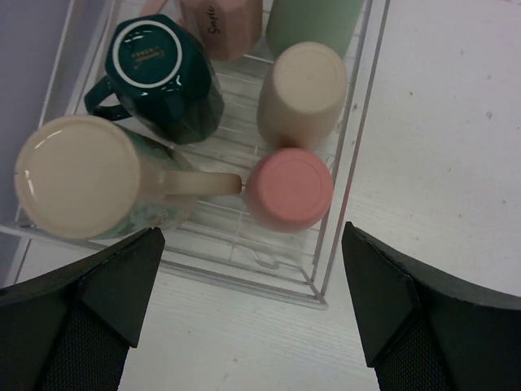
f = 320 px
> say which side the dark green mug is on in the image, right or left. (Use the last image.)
left
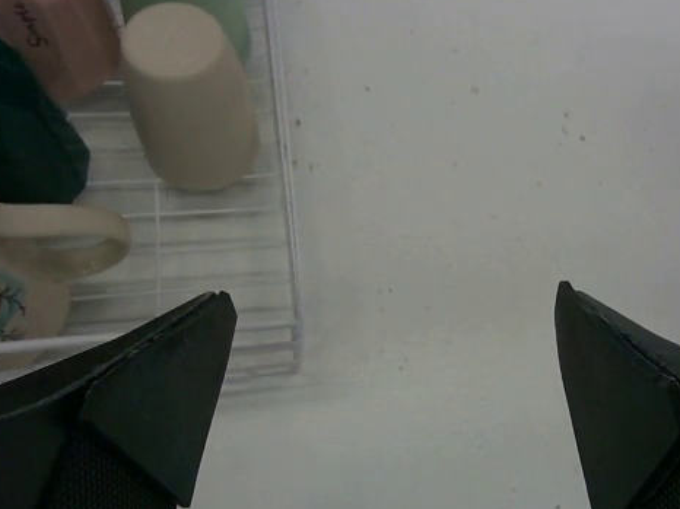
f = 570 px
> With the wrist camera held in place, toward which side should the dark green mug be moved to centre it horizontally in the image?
right
